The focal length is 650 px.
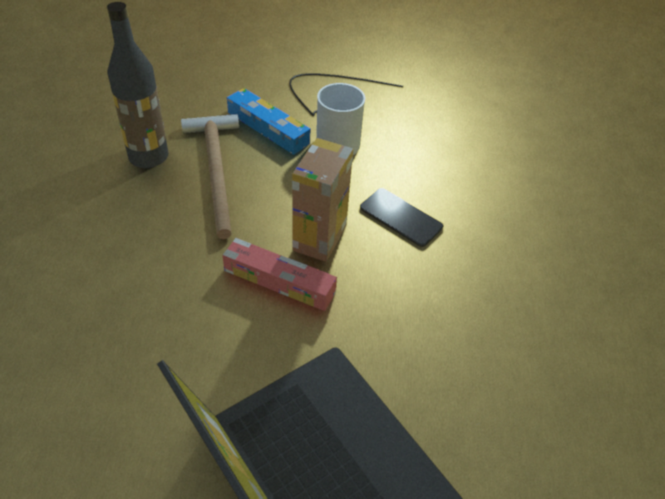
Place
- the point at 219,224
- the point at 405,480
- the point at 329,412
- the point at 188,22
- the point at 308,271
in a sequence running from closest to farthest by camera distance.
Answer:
the point at 405,480, the point at 329,412, the point at 308,271, the point at 219,224, the point at 188,22

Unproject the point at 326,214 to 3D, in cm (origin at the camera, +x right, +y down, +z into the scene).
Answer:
(-1.0, -5.3, 100.8)

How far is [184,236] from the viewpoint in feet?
3.653

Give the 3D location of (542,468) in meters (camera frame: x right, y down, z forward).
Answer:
(0.279, 0.291, 0.868)

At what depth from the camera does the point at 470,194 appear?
3.989 ft

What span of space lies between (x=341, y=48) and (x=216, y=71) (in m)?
0.299

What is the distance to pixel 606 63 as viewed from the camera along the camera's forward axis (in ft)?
5.037

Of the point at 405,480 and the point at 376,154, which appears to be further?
the point at 376,154

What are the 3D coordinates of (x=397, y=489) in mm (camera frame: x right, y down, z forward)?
(83, 304, 829)

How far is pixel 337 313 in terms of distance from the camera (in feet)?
3.352

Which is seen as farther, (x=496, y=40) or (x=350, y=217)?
(x=496, y=40)

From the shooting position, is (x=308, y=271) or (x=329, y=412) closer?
(x=329, y=412)

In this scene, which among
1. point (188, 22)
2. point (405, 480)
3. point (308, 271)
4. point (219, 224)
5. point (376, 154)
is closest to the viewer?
point (405, 480)

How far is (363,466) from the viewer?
847mm

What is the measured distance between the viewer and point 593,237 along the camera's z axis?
1.156 meters

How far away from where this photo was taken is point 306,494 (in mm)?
818

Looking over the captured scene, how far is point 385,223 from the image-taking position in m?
1.147

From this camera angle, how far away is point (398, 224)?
45.01 inches

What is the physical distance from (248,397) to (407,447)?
0.742 feet

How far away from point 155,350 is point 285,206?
356 mm

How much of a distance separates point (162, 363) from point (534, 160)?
0.867 m

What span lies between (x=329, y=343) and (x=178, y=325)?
0.760 ft

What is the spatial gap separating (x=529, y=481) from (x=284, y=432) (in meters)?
0.328
